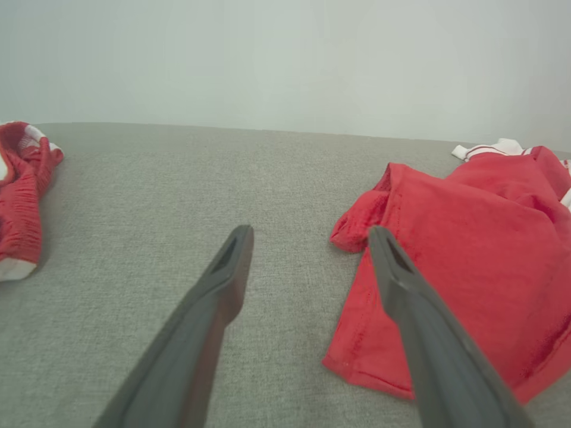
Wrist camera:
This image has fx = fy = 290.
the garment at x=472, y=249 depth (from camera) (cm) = 19
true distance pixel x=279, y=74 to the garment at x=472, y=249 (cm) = 48
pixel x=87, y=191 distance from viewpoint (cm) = 26
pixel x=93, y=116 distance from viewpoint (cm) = 56
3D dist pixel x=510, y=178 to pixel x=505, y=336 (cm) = 20
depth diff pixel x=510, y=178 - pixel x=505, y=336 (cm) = 12
